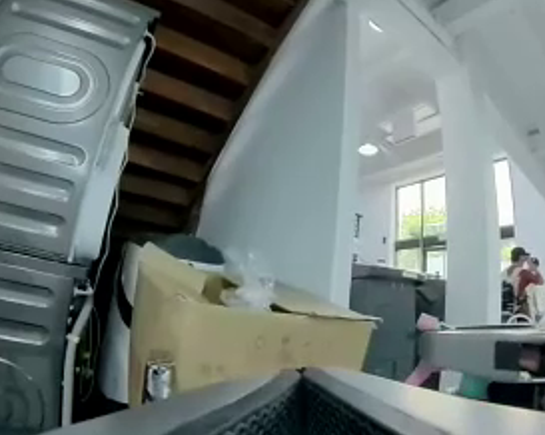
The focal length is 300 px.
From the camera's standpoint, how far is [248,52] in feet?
5.700

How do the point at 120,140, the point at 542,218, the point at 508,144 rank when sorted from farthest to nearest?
the point at 542,218
the point at 508,144
the point at 120,140

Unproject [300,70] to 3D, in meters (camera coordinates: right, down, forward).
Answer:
(0.156, -0.858, 1.657)

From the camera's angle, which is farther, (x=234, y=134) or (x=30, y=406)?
(x=234, y=134)

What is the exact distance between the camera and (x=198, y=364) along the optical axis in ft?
1.821

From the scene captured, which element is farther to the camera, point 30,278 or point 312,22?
point 312,22

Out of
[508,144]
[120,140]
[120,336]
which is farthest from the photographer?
[508,144]

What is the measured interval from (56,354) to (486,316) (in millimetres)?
1704

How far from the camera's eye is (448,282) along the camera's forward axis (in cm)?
145.9

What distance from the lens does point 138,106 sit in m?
1.848

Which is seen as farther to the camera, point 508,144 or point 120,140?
point 508,144

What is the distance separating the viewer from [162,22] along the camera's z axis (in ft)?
4.967

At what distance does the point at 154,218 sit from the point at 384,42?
2.525 m

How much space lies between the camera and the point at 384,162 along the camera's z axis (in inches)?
170.93

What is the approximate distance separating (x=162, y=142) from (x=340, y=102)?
1340mm

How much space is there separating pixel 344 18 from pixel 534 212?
6156 mm

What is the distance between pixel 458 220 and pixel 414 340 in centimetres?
69.9

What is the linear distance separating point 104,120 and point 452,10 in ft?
6.307

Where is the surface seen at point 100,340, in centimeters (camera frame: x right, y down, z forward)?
(-82.3, 57.8, 127.5)

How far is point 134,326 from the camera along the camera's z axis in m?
0.756

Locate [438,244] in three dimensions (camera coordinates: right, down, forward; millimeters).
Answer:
(2341, 374, 3896)

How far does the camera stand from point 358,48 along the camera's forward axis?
1.367m

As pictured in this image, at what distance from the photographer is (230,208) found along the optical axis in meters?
2.050
